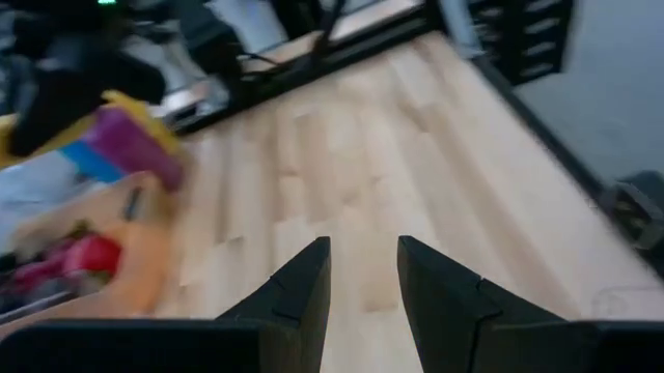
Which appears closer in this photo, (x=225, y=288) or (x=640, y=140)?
(x=225, y=288)

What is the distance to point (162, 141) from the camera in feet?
1.840

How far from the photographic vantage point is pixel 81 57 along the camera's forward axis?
21.2 centimetres

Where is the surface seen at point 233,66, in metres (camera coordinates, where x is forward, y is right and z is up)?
(0.569, -0.172, 0.208)

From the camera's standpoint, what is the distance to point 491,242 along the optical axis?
314mm

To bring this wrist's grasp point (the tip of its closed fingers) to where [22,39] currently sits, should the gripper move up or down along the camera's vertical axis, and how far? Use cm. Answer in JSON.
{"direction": "up", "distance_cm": 13.0}

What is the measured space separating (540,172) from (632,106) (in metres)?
1.243

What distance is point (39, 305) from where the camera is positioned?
40.2cm

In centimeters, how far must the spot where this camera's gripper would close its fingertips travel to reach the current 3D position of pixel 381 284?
23.3

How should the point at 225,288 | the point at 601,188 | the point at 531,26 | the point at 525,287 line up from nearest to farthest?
the point at 525,287
the point at 601,188
the point at 225,288
the point at 531,26

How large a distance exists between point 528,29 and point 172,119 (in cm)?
66.1

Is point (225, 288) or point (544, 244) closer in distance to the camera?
point (544, 244)

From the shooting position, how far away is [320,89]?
1.877ft

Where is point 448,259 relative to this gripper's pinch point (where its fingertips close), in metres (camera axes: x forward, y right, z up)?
(-0.024, 0.019, 0.001)

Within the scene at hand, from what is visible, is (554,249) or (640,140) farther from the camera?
(640,140)

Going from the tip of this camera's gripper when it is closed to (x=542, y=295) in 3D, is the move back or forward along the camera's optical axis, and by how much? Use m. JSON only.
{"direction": "forward", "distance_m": 0.164}

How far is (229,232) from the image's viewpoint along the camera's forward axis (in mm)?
441

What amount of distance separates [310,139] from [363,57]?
0.192 meters

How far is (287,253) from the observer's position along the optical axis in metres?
0.387

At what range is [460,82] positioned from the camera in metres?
0.464

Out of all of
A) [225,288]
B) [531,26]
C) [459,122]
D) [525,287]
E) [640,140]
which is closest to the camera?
[525,287]

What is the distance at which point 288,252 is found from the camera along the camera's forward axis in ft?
1.275

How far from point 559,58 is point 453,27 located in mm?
276

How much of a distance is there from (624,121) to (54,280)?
5.258ft

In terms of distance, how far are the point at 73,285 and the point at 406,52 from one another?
581 mm

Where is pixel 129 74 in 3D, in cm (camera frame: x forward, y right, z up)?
(22.6, -14.0, 7.8)

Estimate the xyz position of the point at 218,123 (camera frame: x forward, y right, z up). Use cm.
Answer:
(61.9, -21.5, 12.1)
